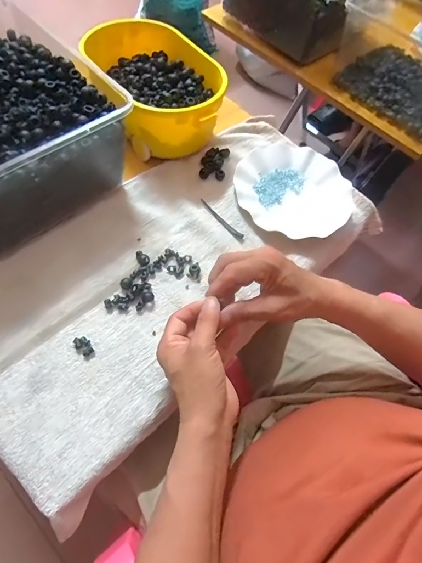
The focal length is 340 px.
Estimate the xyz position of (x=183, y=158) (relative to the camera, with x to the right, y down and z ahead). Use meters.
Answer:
(-0.045, -0.203, 0.567)

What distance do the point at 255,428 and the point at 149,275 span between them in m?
0.243

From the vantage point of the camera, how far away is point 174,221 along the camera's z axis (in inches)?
19.64

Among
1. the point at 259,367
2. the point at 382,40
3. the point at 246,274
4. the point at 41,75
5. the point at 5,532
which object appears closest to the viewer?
the point at 246,274

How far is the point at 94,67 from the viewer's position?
1.382 ft

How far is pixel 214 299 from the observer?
0.363 m

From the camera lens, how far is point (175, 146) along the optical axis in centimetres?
53.4

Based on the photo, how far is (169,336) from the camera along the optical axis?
36.6 cm

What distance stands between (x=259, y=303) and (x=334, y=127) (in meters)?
1.207

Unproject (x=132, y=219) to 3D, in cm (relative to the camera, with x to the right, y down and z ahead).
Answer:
(-11.4, -9.1, 49.9)

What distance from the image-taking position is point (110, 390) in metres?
0.384

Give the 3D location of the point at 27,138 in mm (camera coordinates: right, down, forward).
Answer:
(-215, -167, 402)

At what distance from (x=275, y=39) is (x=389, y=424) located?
792mm

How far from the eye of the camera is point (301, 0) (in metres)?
0.643

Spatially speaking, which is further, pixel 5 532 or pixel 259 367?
pixel 5 532

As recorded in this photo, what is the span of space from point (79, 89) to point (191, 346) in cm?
34.4

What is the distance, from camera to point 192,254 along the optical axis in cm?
48.0

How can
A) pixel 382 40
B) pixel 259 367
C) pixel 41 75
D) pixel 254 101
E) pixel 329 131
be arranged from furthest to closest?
pixel 254 101
pixel 329 131
pixel 382 40
pixel 259 367
pixel 41 75

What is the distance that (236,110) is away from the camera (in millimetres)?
675

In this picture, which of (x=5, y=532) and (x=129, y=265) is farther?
(x=5, y=532)

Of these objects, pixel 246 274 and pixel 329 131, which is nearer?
pixel 246 274

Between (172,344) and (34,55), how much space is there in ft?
1.383

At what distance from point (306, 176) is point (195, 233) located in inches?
8.63
